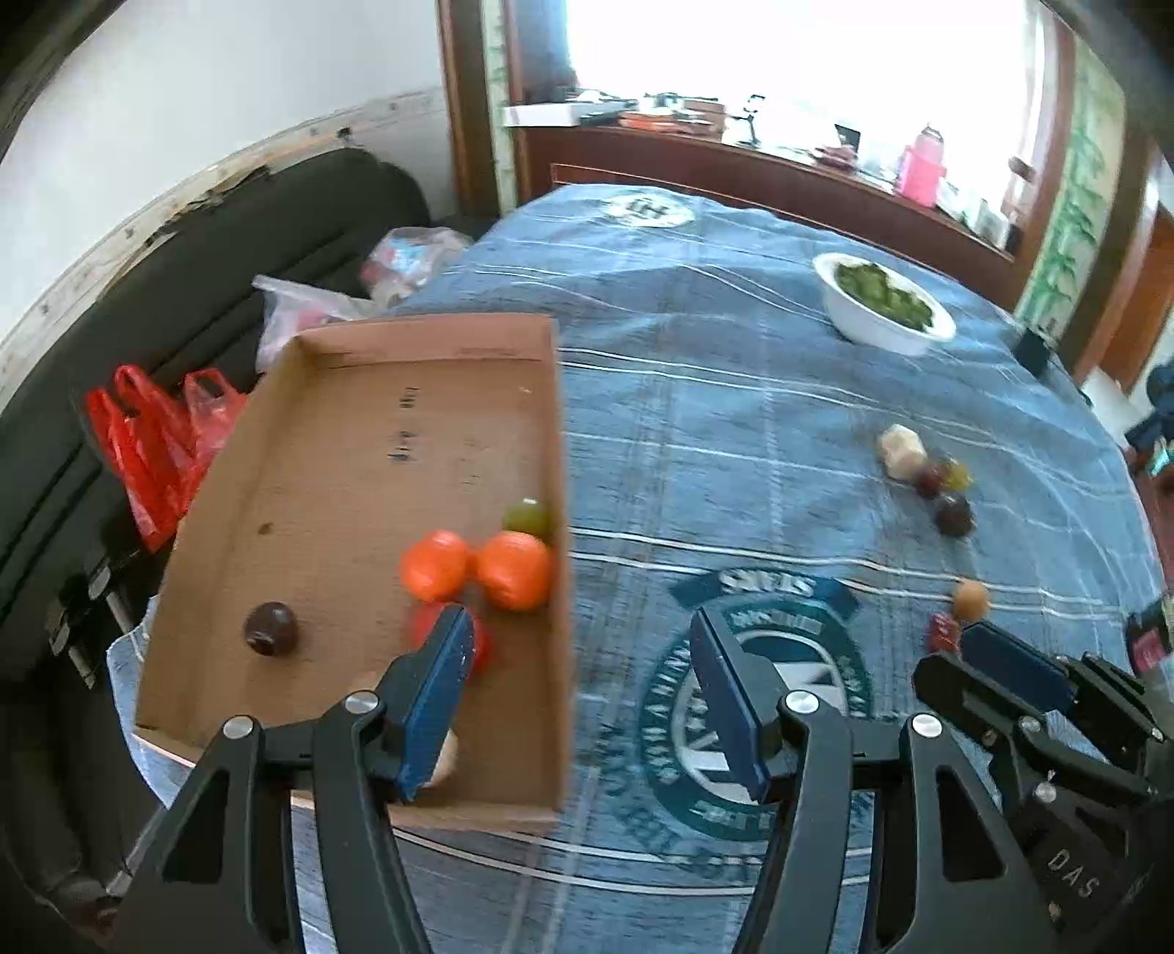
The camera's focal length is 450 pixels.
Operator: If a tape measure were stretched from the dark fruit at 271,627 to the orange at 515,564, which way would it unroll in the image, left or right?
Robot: right
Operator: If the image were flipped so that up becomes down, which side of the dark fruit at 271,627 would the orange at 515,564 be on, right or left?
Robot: right
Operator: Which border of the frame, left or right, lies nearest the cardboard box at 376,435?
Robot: left
